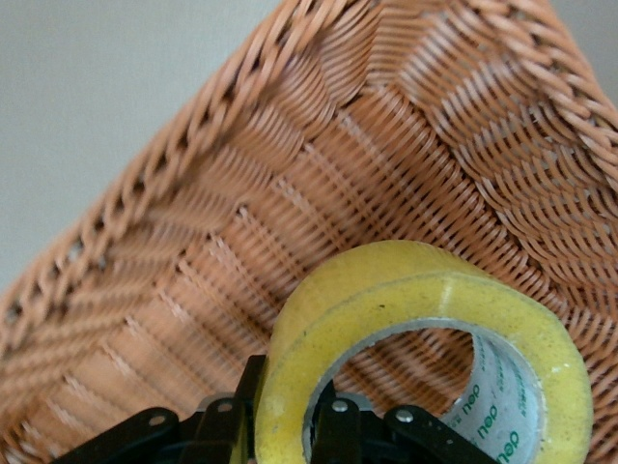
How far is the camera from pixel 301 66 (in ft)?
0.41

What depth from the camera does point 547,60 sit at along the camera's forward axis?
0.12 m

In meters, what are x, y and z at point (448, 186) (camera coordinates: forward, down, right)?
(0.184, -0.025, 0.067)

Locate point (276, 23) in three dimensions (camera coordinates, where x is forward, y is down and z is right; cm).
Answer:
(11.1, -6.3, -1.1)

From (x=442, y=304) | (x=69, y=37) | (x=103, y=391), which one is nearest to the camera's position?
(x=442, y=304)

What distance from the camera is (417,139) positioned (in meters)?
0.18

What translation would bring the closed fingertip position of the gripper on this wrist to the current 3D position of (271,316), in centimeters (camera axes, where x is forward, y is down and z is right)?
(3.3, -2.0, -1.1)

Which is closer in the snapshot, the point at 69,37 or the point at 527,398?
the point at 527,398

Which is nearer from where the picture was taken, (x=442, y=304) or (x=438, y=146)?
(x=442, y=304)

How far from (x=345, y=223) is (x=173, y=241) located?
8.0 cm

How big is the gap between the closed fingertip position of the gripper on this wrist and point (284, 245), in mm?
62

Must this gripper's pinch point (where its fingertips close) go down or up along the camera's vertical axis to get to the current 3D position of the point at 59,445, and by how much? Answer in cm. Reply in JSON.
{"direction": "down", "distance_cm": 5.5}

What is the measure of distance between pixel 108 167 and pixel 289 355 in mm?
131

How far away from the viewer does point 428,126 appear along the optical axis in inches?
6.93

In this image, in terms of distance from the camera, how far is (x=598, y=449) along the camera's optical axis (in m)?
0.17

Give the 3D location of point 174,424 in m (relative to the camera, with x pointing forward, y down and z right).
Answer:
(0.109, 0.055, -0.040)

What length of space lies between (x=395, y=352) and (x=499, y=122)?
129mm

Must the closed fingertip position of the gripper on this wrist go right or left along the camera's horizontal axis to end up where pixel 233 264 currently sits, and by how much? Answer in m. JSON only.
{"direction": "left", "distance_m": 0.029}

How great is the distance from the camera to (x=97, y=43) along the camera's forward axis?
6.44 inches

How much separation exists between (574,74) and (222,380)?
206 millimetres

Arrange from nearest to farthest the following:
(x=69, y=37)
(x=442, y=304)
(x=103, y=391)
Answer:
(x=442, y=304)
(x=69, y=37)
(x=103, y=391)

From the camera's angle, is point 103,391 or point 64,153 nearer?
point 64,153

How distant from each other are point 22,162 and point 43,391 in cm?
11.8

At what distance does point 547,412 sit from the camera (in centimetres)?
11.7

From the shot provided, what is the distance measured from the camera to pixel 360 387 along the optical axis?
21.3cm

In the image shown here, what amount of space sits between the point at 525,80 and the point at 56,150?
0.654 feet

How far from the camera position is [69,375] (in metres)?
0.20
